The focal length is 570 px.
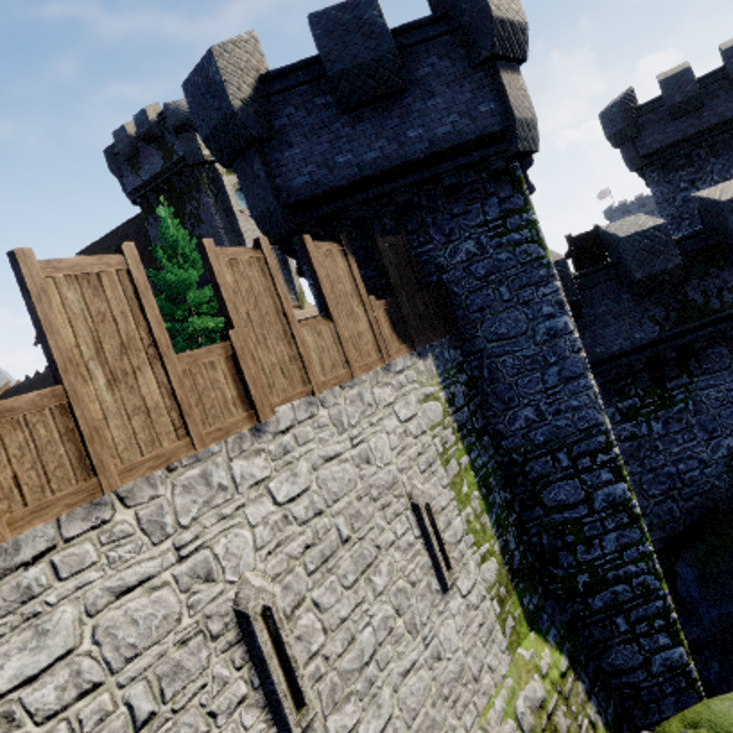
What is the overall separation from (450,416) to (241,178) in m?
6.37

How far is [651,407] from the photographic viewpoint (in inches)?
660

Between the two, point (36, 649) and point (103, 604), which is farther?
point (103, 604)

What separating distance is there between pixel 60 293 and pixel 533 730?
30.9 ft

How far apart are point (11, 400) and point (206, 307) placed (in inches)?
1085

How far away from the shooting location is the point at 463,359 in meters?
11.7

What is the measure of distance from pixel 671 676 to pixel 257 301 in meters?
11.7

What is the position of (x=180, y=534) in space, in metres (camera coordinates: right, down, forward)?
(-1.74, 1.57, 5.64)

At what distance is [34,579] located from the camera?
460 centimetres

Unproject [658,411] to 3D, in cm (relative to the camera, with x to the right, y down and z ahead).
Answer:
(881, 133, 1675)

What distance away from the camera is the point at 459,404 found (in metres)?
11.0

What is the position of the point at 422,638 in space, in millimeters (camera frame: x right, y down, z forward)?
(802, 3783, 8185)

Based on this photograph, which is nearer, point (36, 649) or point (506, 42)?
point (36, 649)

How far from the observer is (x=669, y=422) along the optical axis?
1676 cm

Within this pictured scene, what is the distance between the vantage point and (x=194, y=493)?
5.87 metres

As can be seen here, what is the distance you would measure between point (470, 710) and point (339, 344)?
18.8 feet

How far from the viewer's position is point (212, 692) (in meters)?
5.51

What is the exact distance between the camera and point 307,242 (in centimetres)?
831

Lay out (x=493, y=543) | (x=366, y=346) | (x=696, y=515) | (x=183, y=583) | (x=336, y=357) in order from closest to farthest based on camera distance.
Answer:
1. (x=183, y=583)
2. (x=336, y=357)
3. (x=366, y=346)
4. (x=493, y=543)
5. (x=696, y=515)

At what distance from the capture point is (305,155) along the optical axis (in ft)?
36.7

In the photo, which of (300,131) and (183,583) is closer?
(183,583)

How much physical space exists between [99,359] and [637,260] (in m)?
14.3

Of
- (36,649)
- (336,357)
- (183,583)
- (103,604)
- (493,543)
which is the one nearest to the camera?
(36,649)
